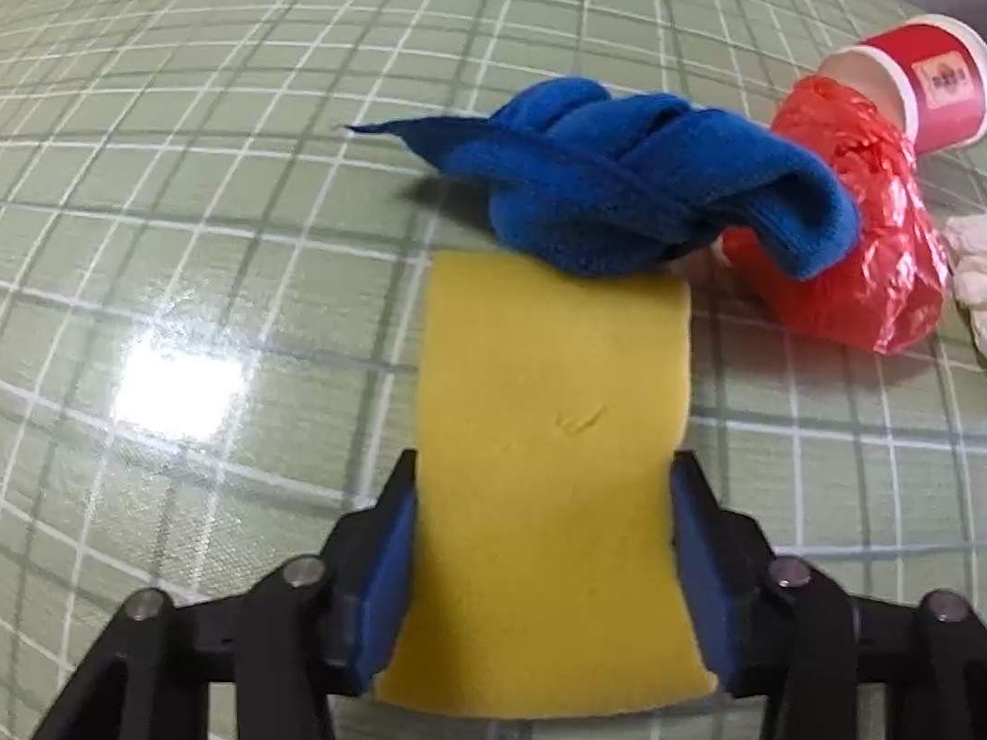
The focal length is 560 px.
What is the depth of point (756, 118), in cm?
21.4
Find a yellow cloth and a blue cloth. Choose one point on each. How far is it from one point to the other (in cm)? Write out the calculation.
Yellow cloth: pixel (551, 383), depth: about 11.8 cm
Blue cloth: pixel (597, 184), depth: about 11.9 cm
Gap across the image: about 4.4 cm
Depth gap = 11.9 - 11.8 = 0.1 cm
Total distance = sqrt(gap across the image^2 + depth gap^2) = sqrt(4.4^2 + 0.1^2) = 4.4 cm
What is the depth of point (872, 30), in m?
0.300
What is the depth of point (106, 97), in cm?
17.3
